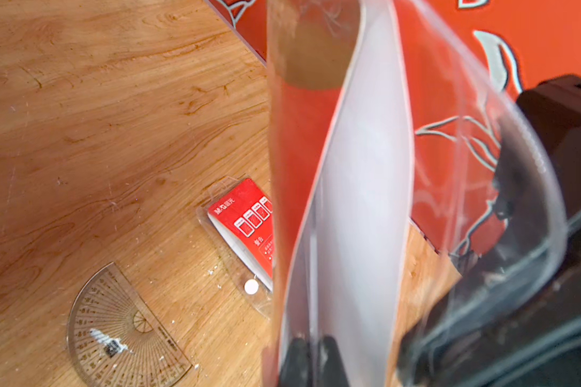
Is the tool tip left of the ruler at (x=130, y=361)? nope
What is the projected distance from the fingertips to the ruler at (x=130, y=361) along the approach direction (meters)? around 0.103 m
Which direction, up or down in its own view, must the hand go to point right at the ruler at (x=130, y=361)? down
